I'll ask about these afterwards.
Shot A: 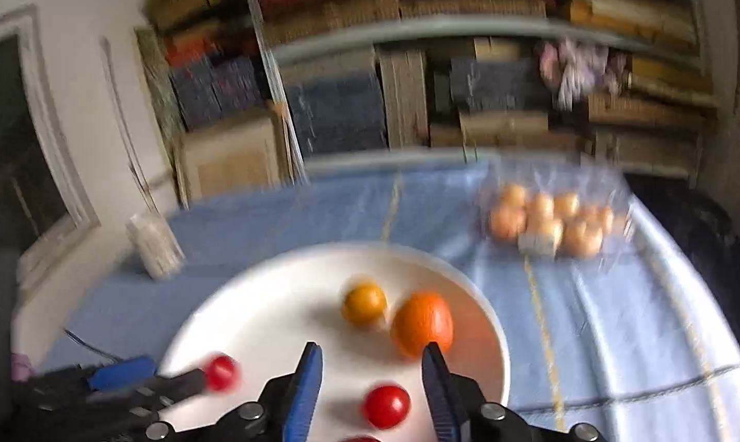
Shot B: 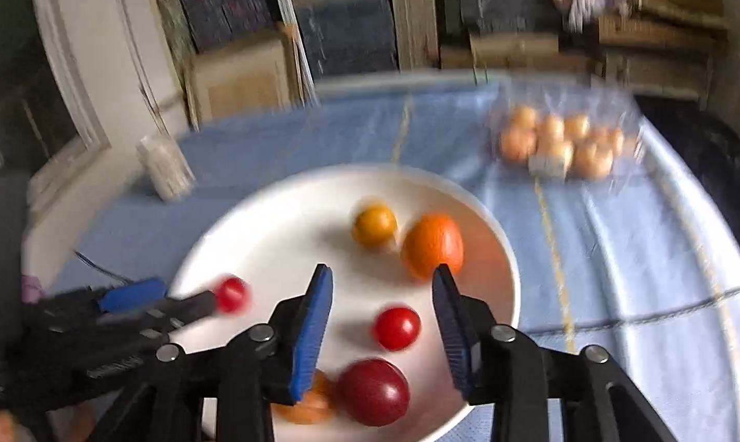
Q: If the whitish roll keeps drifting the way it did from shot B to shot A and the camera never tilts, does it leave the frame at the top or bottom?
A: bottom
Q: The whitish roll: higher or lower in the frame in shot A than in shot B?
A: lower
